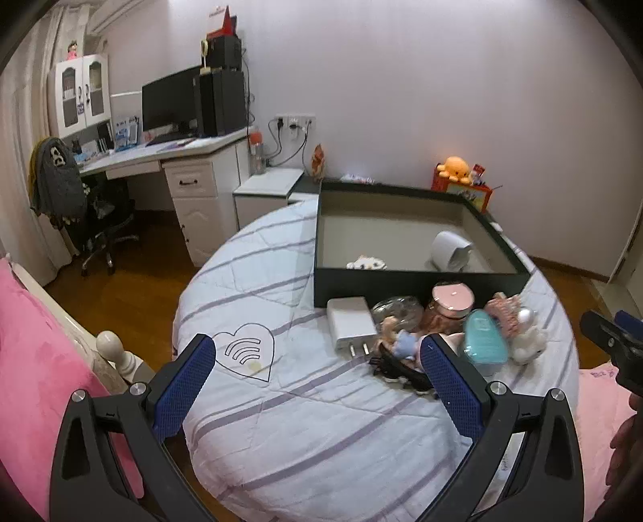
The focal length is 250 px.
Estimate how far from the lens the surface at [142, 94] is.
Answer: 1059 mm
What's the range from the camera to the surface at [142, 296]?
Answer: 1183 mm
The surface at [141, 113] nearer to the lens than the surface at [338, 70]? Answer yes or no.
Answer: No
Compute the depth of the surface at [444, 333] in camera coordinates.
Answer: 215 mm
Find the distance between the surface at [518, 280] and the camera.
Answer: 232 mm
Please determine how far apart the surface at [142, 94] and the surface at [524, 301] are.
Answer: 2066 mm
